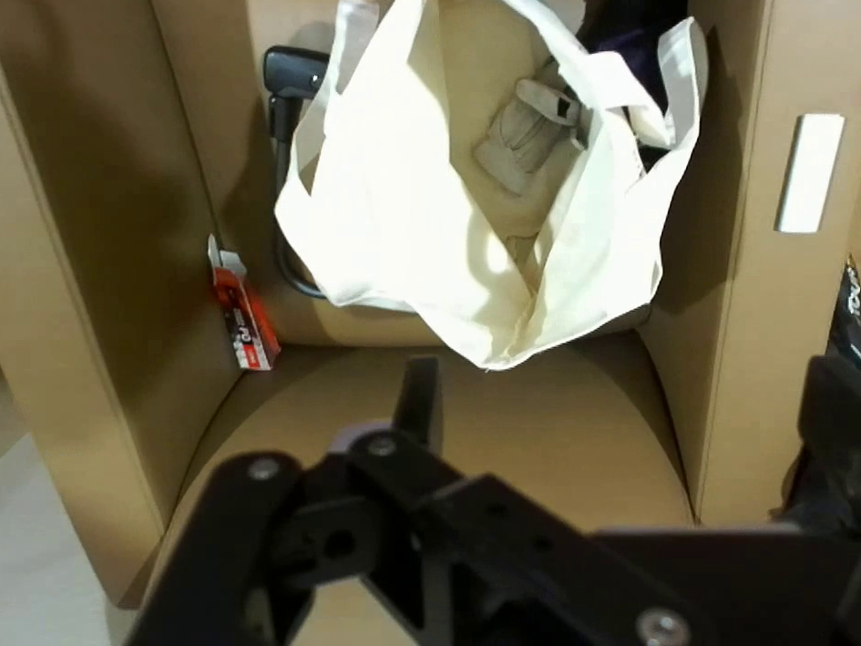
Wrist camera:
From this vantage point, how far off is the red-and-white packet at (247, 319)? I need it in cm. Around 84.7 centimeters.
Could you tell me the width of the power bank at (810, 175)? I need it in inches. Looks like 1.5 inches.
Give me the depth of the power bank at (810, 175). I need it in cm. About 52.1 centimeters.
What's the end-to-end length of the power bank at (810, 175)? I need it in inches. Best guess, 3.7 inches.
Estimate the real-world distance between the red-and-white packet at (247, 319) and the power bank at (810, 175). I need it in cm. Close to 66.0 centimeters.
